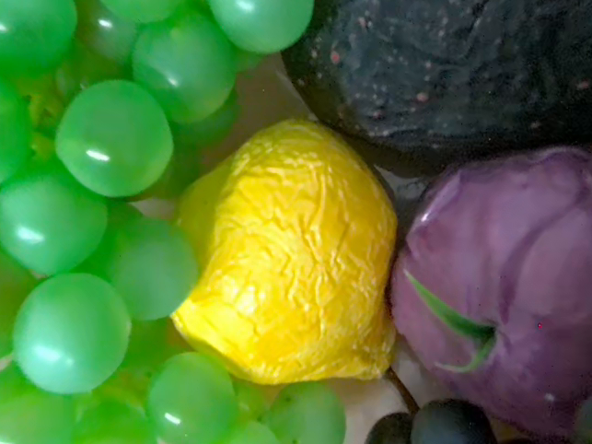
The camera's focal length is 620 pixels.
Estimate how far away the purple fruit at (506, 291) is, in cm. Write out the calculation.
True size ~ 4.6 cm
Edge pixels: (493, 417), (521, 154)
Size in the image = sqrt((521 - 493)**2 + (417 - 154)**2) = 264 px
Distance = focal length * true size / size in the image = 620 * 4.6 / 264 = 10.8 cm
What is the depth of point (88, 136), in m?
0.101
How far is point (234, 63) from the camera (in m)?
0.114
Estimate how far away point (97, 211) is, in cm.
10.8
